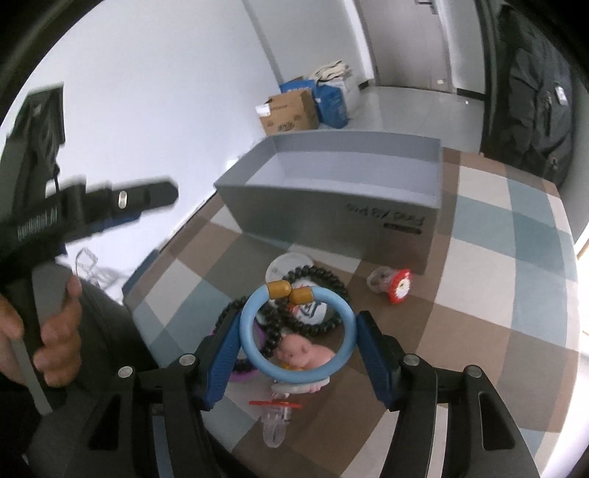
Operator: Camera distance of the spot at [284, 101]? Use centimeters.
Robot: 91.2 centimeters
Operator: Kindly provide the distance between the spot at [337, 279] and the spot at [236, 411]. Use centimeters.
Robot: 11.6 centimeters
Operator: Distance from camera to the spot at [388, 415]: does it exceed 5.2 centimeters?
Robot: yes
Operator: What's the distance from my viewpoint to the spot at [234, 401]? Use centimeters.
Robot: 12.5 centimeters
